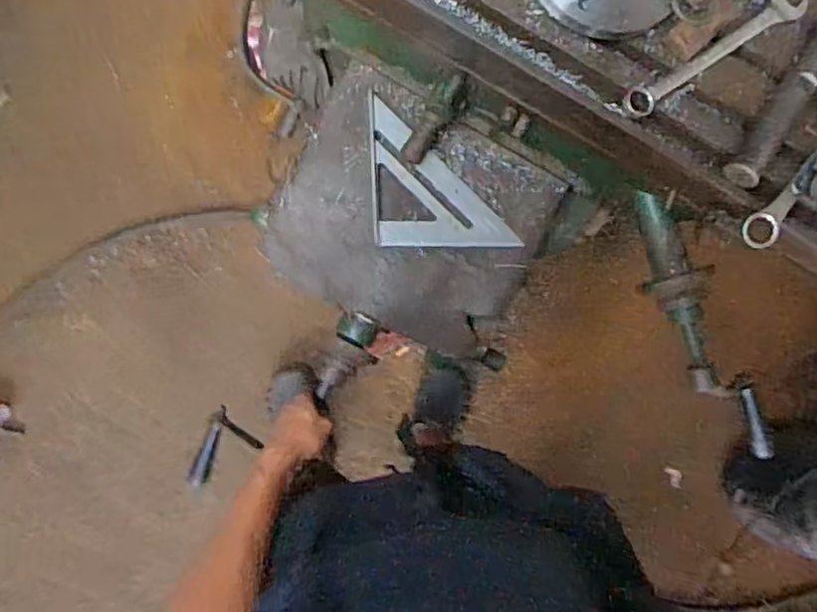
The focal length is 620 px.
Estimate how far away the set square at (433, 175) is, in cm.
71.7
